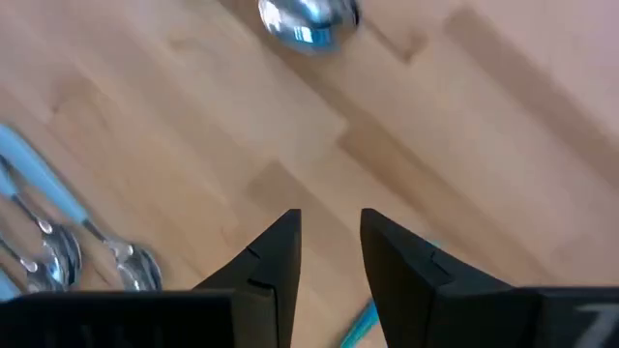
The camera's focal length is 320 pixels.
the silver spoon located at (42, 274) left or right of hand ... left
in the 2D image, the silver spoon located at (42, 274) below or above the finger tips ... below
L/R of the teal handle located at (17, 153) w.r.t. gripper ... left
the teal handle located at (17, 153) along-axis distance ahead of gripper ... 3.9 in
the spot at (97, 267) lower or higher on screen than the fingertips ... lower
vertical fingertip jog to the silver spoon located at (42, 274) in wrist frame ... 3.3 in down
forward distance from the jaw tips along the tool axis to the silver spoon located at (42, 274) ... 3.1 in
